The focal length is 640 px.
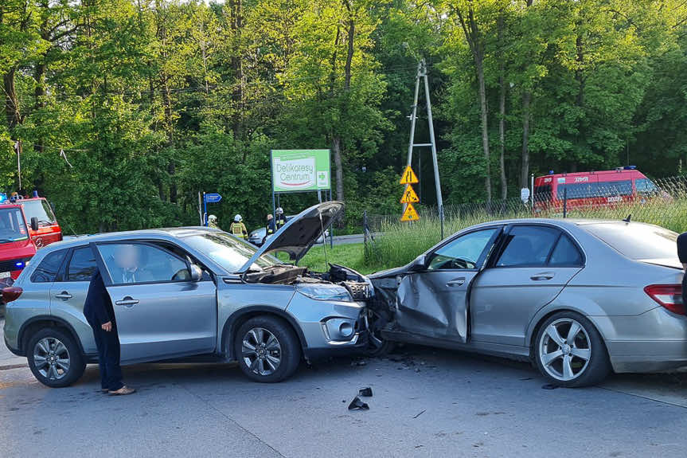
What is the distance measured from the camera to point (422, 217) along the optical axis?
17109 millimetres

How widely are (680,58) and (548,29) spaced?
27.9 ft

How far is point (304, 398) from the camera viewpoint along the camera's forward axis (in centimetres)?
615

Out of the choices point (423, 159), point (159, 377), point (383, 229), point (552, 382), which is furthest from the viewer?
point (423, 159)

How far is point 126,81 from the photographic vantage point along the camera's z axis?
3522 cm

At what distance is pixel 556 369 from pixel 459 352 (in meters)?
1.91

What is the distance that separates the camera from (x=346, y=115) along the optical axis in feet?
137

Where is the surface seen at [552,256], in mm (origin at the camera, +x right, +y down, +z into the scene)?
(2005, 267, 6145)

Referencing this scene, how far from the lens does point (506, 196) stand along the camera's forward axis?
39.6 meters

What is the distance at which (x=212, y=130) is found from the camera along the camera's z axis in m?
40.3

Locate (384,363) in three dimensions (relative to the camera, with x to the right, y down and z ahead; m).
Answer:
(0.47, 1.56, 7.45)

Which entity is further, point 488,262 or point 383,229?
point 383,229

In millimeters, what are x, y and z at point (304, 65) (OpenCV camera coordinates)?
(-2491, -10419, 40969)

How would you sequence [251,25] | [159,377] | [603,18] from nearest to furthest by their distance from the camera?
[159,377] < [603,18] < [251,25]

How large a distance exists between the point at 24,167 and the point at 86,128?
3586 mm

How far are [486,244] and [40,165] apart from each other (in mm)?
28763

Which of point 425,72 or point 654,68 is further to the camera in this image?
point 654,68

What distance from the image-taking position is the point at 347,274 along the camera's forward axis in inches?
316

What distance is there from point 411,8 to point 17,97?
21.4 meters

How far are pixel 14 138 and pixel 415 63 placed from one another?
29925 mm

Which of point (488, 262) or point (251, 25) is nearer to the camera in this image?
point (488, 262)

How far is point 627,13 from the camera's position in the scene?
3725 cm

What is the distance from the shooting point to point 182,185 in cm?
4012
